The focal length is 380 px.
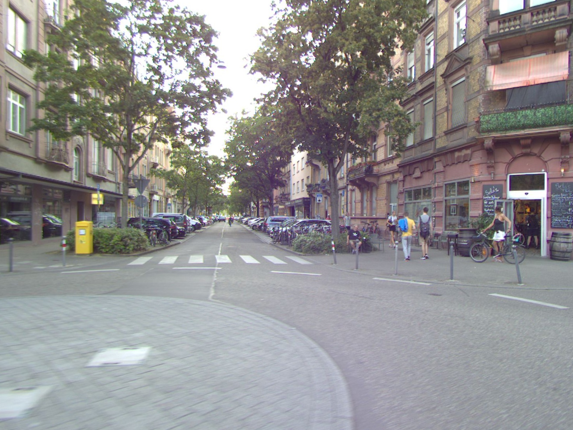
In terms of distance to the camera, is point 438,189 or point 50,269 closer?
point 50,269

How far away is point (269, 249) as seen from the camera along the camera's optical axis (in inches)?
733

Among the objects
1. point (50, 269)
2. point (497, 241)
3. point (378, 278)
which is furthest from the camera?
point (497, 241)

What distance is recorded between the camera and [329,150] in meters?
19.1

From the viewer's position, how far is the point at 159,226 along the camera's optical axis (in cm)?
2095

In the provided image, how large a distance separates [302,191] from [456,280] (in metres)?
43.8

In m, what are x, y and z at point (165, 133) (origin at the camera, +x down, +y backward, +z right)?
(-3.85, -19.15, -5.95)

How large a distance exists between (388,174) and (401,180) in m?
1.69

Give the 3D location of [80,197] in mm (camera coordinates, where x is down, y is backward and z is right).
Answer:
(-1138, -25790, -13627)

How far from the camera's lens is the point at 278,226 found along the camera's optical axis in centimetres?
2600

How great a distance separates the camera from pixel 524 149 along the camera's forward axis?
14.4 meters

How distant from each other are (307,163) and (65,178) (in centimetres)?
3056

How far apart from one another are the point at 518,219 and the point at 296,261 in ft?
37.3

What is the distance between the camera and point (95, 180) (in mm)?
29188

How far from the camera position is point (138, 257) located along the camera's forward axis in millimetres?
14573

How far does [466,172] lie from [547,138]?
317 centimetres

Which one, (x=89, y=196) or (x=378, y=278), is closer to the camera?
(x=378, y=278)

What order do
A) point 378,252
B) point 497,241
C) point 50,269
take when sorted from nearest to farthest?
point 50,269
point 497,241
point 378,252

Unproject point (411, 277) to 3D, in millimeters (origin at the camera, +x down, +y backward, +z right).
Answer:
(1580, -10038, 3284)

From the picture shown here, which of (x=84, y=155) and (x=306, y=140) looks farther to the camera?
(x=84, y=155)

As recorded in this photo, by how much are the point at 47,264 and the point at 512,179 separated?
65.4ft

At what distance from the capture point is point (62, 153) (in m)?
22.9

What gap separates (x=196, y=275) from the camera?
964 cm
